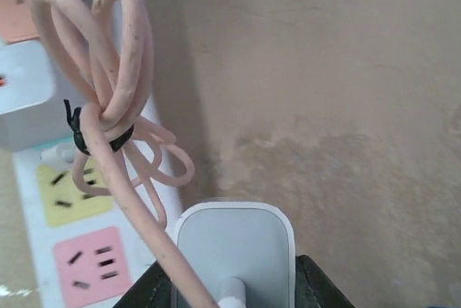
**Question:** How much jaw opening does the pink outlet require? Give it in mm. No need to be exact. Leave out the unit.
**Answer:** 33

